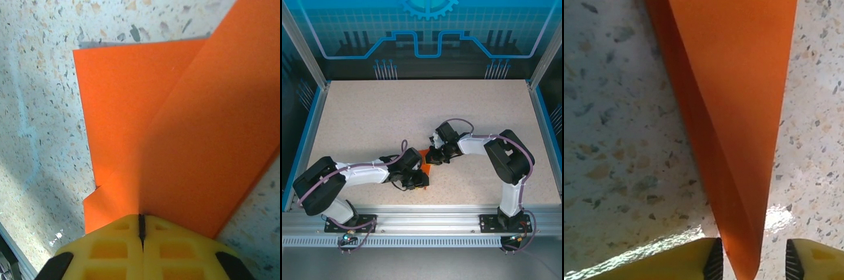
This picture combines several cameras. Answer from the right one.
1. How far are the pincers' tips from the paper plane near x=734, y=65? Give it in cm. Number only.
5.4
